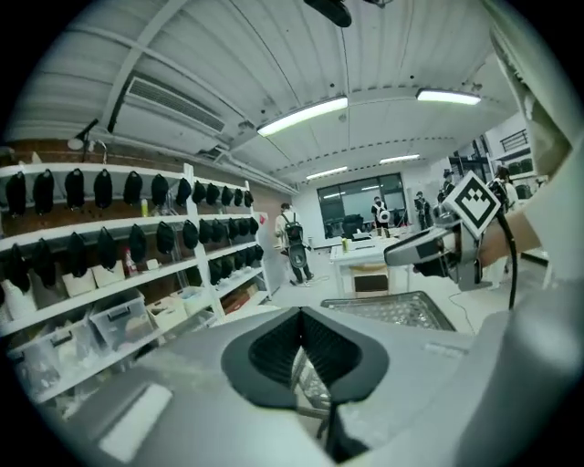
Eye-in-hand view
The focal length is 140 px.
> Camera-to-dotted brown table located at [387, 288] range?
not in the image
> depth from camera for the spot at pixel [315, 284]
2.53 m
> Find a backpack and give the pixel.
[293, 242]
